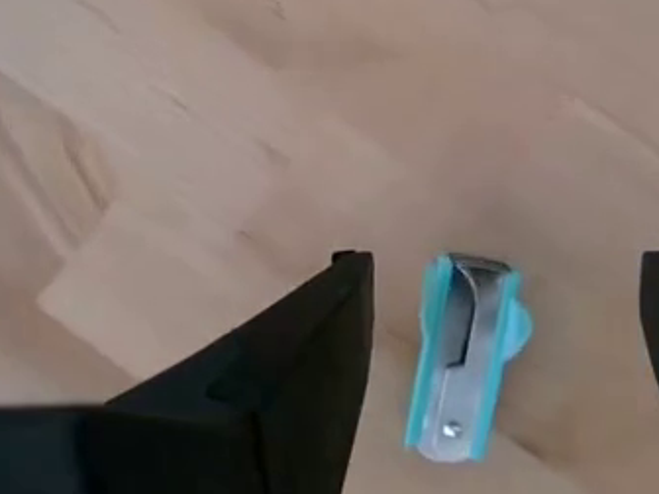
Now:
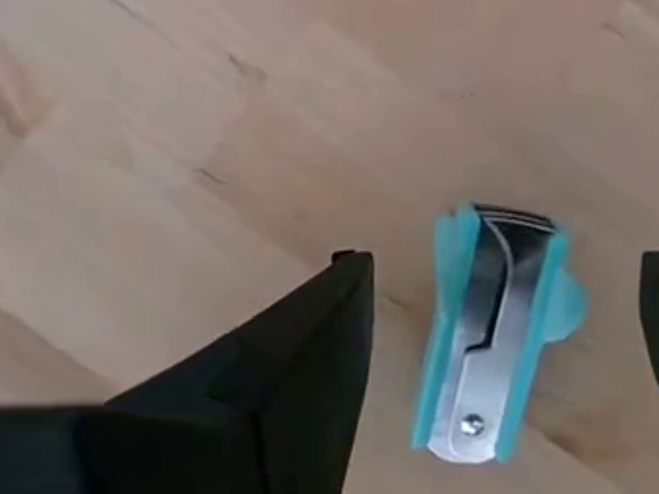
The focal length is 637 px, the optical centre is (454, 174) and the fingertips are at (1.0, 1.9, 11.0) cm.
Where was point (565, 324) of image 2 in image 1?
[517, 343]
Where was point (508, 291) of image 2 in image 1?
[477, 319]
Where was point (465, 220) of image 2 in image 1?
[442, 266]
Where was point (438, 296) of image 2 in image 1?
[423, 326]
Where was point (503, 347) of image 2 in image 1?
[474, 365]
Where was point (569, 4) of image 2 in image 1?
[523, 100]
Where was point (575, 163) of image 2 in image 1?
[530, 221]
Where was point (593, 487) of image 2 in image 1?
[554, 485]
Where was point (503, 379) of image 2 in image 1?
[475, 390]
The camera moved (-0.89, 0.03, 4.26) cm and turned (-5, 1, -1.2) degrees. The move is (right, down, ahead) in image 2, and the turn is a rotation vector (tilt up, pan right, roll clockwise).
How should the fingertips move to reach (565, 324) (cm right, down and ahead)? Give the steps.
Same point in image 1: (517, 343)
Lens distortion: small
Corrected for the turn = (517, 343) rotated by (5, -1, 1.2) degrees = (502, 286)
Parallax in x = 502 - 565 = -63 px
Pixels from centre = 502 - 454 = 48 px
Depth = (focal length * move right - pixels from centre * move ahead) / parallax = (637 * (-0.89) - 48 * 4.26) / (-63) = (-566.93 - 204.48) / (-63) = -771.41 / (-63) = 12.2 cm
Right of the camera = (x - centre x) * depth / focal length = (565 - 454) * 12.2 / 637 = 2.1 cm
Down from the camera = (y - centre y) * depth / focal length = (324 - 174) * 12.2 / 637 = 2.9 cm
From the fingertips = (right, down, depth) - fingertips = (2.1, 2.9, 12.2) - (1.0, 1.9, 11.0) = (1.1, 1.0, 1.2) cm
Between the fingers? maybe
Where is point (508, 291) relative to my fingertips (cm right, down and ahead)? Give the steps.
Same point in image 1: (477, 319)
Lens distortion: small
Corrected for the turn = (477, 319) rotated by (5, -1, 1.2) degrees = (463, 262)
Parallax in x = 463 - 508 = -45 px
Pixels from centre = 463 - 454 = 9 px
Depth = (focal length * move right - pixels from centre * move ahead) / parallax = (637 * (-0.89) - 9 * 4.26) / (-45) = (-566.93 - 38.34) / (-45) = -605.27 / (-45) = 13.5 cm
Right of the camera = (x - centre x) * depth / focal length = (508 - 454) * 13.5 / 637 = 1.1 cm
Down from the camera = (y - centre y) * depth / focal length = (291 - 174) * 13.5 / 637 = 2.5 cm
From the fingertips = (right, down, depth) - fingertips = (1.1, 2.5, 13.5) - (1.0, 1.9, 11.0) = (0.1, 0.6, 2.5) cm
Between the fingers? no
